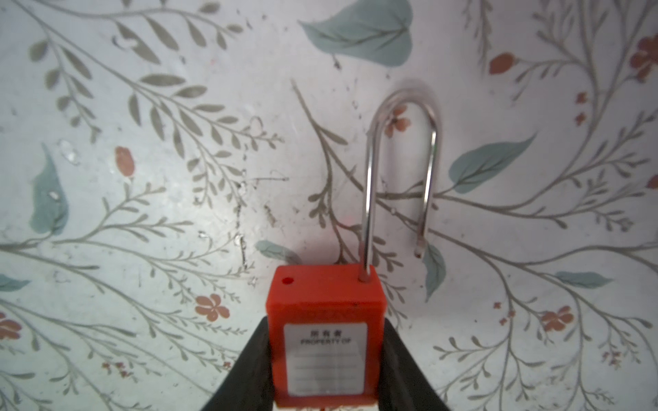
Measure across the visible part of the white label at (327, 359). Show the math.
True size ≈ 2.6 cm
Edge pixels: (286, 360), (365, 359)
Size in pixels = sqrt((365 - 286)^2 + (360 - 359)^2) = 79 px
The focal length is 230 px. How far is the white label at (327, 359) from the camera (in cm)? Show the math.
Distance from the camera = focal length * true size / size in pixels = 230 * 2.6 / 79 = 7.6 cm
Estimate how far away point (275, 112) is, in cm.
7.6
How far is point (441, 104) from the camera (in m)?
0.078
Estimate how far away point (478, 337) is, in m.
0.114
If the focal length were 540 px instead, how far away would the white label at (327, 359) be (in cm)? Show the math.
Distance from the camera = focal length * true size / size in pixels = 540 * 2.6 / 79 = 17.8 cm
